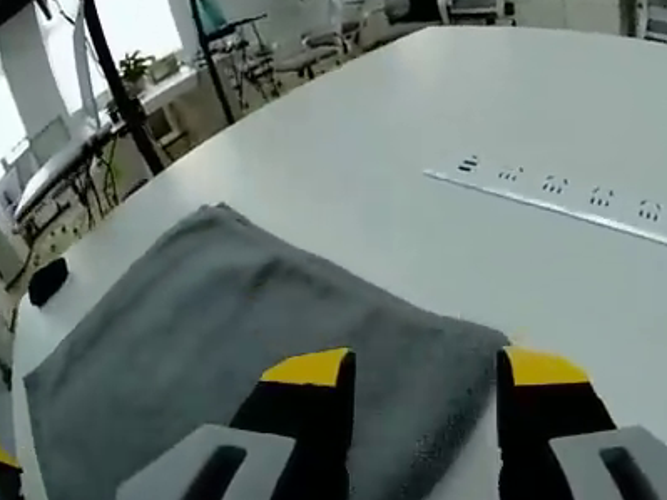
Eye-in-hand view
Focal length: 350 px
Operator: Let me know the depth of the power strip near (579, 206). Round it. Say it as you would aloud.
Robot: Twenty-two centimetres.
Operator: Give me the depth of the towel near (213, 323). Round it. Say it as you would aloud.
Robot: Twenty-seven centimetres.
Operator: Camera distance of pixel (519, 306)? Round it. Say it as you would aloud.
Robot: Nineteen centimetres.
Operator: Let me know the depth of pixel (356, 17). Round it. Say it as you would aloud.
Robot: Three hundred four centimetres.
Operator: Need depth of pixel (127, 54) from the camera. Round it. Say it as you would aloud.
Robot: Two hundred thirty-eight centimetres.
Operator: What distance is there between the power strip near (579, 206) and the towel near (213, 323)? Round it. Say it as you would aloud.
Robot: Thirty centimetres.
Operator: Determine whether pixel (258, 273) is located at a distance greater than 10 centimetres from the camera.
Robot: Yes.
Operator: I'm trying to tell which is farther from the camera, pixel (351, 448) or pixel (430, 348).
Robot: Pixel (430, 348).
